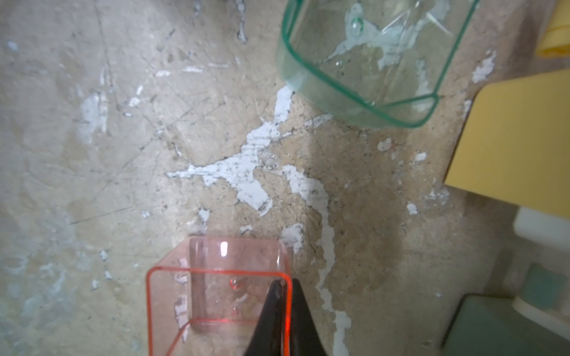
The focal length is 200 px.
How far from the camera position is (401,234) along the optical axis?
0.115 meters

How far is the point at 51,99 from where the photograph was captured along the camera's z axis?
3.00 inches

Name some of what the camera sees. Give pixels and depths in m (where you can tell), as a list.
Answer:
- clear pink tray [216,296]
- green tray [364,61]: 0.091 m

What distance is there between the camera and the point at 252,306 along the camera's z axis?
11.0cm

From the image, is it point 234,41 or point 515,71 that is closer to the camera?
point 234,41

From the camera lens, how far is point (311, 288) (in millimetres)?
114

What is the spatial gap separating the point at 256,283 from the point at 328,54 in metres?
0.111

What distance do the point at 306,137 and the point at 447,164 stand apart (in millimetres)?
82

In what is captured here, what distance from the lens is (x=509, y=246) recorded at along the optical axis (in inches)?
5.16

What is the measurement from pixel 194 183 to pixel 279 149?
0.136 feet

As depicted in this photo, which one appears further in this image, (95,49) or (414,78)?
(414,78)

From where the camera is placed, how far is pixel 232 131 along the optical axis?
3.50 inches

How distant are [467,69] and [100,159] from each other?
0.174 meters

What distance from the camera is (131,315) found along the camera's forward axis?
101 millimetres

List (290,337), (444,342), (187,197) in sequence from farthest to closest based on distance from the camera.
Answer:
1. (444,342)
2. (187,197)
3. (290,337)

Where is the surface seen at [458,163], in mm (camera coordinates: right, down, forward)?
(90, -7, 103)

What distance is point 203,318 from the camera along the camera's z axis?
0.352ft

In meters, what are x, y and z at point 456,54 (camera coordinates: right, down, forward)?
(0.084, -0.056, 0.097)
